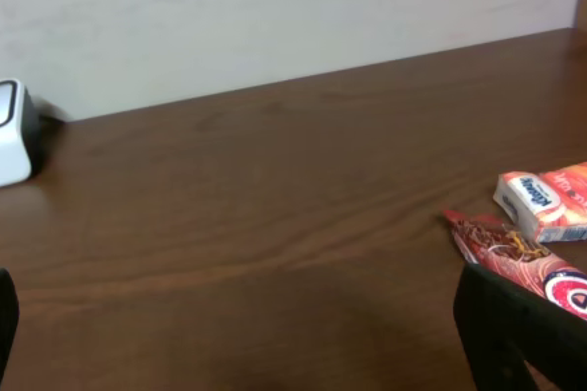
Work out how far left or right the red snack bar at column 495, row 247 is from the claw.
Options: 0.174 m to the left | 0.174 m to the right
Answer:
0.174 m to the right
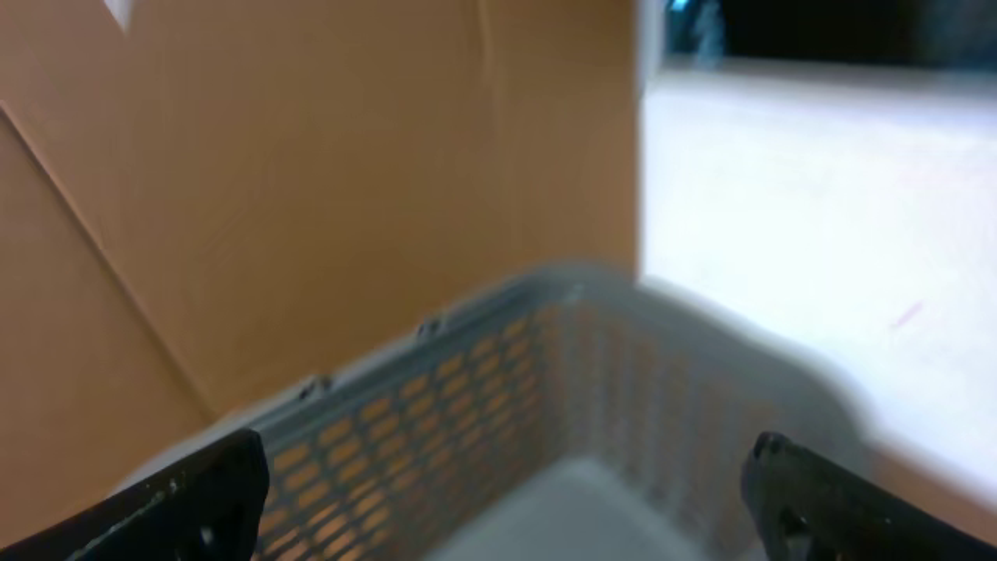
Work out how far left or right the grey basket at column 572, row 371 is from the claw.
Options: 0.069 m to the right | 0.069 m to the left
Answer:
0.069 m to the right
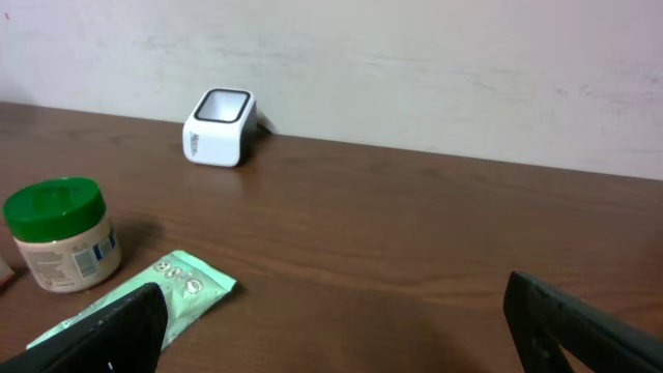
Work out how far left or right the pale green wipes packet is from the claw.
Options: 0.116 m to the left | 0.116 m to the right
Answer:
0.116 m to the left
